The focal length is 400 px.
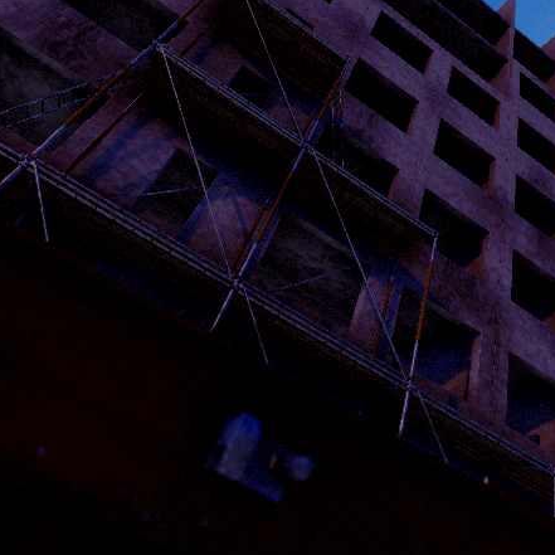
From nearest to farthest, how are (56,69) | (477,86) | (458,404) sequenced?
1. (56,69)
2. (458,404)
3. (477,86)

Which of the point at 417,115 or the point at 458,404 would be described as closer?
the point at 458,404

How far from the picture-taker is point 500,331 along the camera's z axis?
40.8 ft

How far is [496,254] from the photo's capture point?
13693 mm

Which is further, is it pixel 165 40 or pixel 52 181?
pixel 165 40

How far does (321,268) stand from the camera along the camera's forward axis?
1321cm

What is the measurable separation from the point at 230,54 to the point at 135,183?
18.4 feet

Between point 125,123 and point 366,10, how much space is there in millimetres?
12278

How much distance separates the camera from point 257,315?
8.26m

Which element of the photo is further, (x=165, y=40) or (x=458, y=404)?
(x=165, y=40)

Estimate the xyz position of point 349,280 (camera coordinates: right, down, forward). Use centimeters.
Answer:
(233, 3, 1317)

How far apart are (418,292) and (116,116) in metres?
9.23

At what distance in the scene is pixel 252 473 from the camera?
0.98ft

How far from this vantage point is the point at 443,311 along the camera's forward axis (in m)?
11.8

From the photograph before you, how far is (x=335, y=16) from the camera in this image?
48.1 ft

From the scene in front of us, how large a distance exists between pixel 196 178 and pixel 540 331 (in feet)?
39.2

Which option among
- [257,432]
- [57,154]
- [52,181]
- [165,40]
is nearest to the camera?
[257,432]

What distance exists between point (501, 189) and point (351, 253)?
8239 mm

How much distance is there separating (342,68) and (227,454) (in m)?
13.0

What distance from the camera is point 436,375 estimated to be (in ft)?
44.4

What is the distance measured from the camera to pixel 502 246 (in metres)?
14.0

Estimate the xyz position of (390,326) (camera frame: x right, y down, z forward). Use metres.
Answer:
(2.97, 1.24, 10.73)

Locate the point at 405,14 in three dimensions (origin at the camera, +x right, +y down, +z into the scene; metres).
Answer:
(6.77, -13.90, 19.96)
